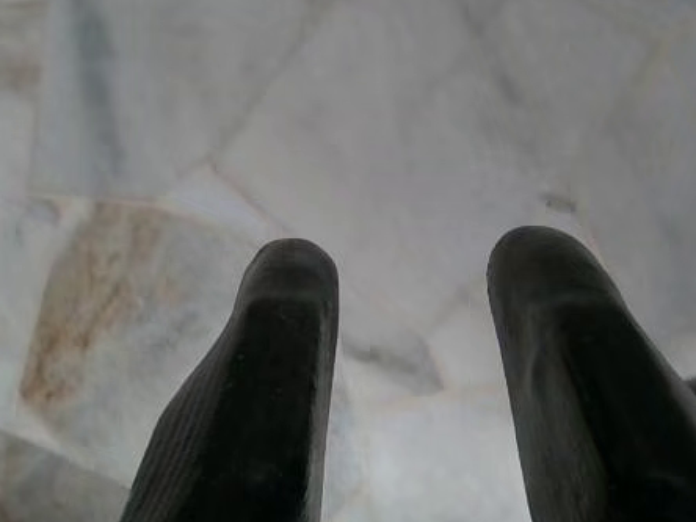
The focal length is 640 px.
(1) Find which of the spot at pixel (116, 309) and the spot at pixel (475, 449) lies farther from the camera.
Solution: spot at pixel (116, 309)
(2) The spot at pixel (210, 39) and the spot at pixel (475, 449): distance? I need it in m.
Solution: 0.558
(3) Could you check if the spot at pixel (36, 447) is closer to the camera than 0.5 m? (Y/N)
Solution: N
(4) Could you tell me how far apart the spot at pixel (138, 248) and the spot at pixel (116, 309) really are? I need it in m.
Solution: 0.080
(5) what is distance of the spot at pixel (94, 229) to the camera
I need it in m.
Solution: 0.808
